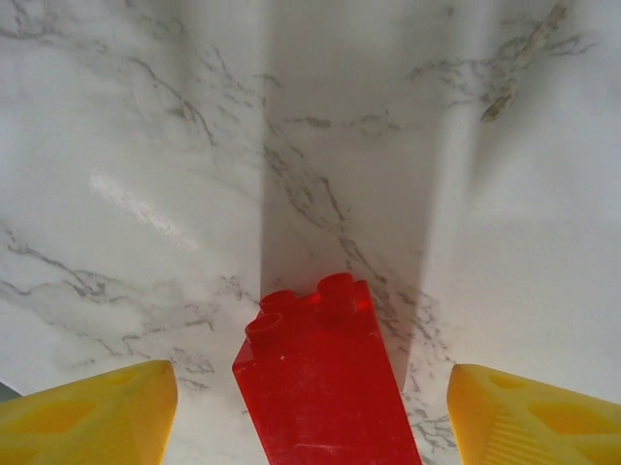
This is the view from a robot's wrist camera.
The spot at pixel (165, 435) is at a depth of 8.9 centimeters.
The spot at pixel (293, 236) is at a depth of 10.4 centimeters.
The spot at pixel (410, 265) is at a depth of 10.3 centimeters.
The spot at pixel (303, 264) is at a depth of 10.5 centimeters.
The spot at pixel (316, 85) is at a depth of 9.6 centimeters.
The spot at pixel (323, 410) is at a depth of 8.2 centimeters.
